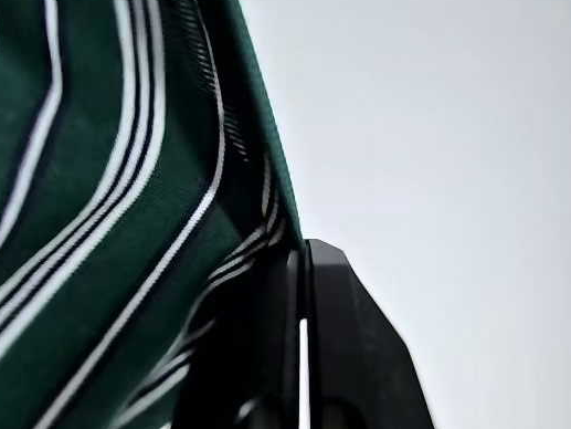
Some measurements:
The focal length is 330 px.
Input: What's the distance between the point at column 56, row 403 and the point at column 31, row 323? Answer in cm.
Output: Around 2.9 cm.
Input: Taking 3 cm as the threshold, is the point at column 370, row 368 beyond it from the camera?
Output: yep
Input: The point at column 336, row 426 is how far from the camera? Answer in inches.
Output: It's about 2.1 in away.
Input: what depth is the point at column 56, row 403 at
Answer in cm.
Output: Roughly 12.0 cm from the viewpoint.
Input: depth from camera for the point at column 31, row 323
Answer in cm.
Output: 12.0 cm or so.
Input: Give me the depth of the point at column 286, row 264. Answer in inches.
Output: Somewhere near 3.0 in.
